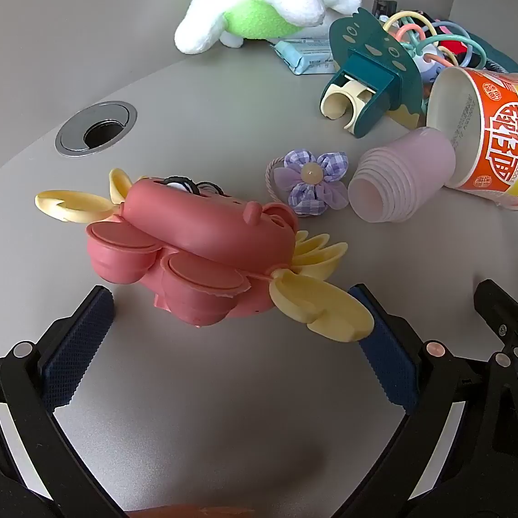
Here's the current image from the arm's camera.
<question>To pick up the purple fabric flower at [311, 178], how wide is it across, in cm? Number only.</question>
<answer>3.2</answer>
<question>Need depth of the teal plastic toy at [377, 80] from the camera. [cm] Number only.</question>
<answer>14.0</answer>
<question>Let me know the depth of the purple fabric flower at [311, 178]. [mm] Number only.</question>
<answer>129</answer>
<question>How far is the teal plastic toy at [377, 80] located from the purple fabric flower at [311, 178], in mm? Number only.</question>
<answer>84</answer>
